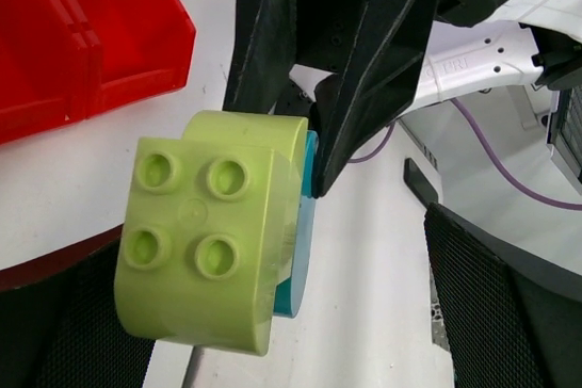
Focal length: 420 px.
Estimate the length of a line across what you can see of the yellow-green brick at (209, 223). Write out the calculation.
Real size ≈ 5.2 cm
Opposite edges: (191, 344), (226, 114)
Size in the image = sqrt((226 - 191)^2 + (344 - 114)^2) = 233 px
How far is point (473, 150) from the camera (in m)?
1.13
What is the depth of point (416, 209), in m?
0.92
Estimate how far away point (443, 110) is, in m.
1.03
